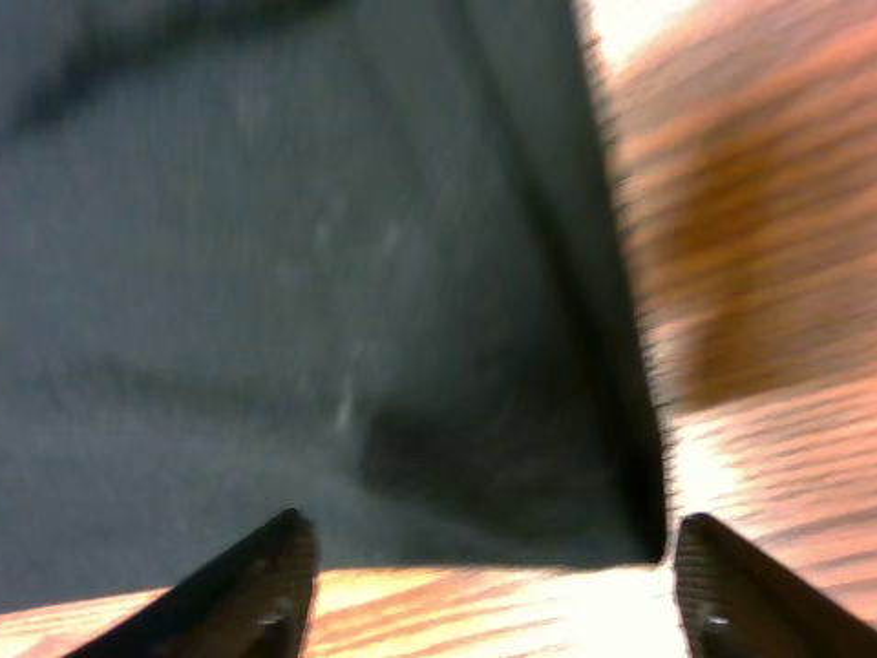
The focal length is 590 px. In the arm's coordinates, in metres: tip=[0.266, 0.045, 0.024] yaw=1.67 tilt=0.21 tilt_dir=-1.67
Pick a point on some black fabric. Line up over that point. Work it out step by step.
Black fabric: pixel (273, 300)
Going straight down, the gripper lands at: (526, 431)
Error right in the picture ≈ -0.056 m
Error up in the picture ≈ 0.025 m
Picture right, in the arm's axes = (cos(yaw), sin(yaw)) = (cos(1.67), sin(1.67)) = (-0.099, 0.995)
Picture up, in the arm's axes = (-sin(yaw), cos(yaw)) = (-0.995, -0.099)
Move = error right × picture right + error up × picture up = -0.056 × (-0.099, 0.995) + 0.025 × (-0.995, -0.099) = (-0.019, -0.058) m
New position = tip + move = (0.266, 0.045) + (-0.019, -0.058) = (0.247, -0.013) m
Distance to move = √((-0.019)² + (-0.058)²) = 0.061 m
Lined up before moving (within 0.02 m)? 0.061 ≥ 0.02, so no
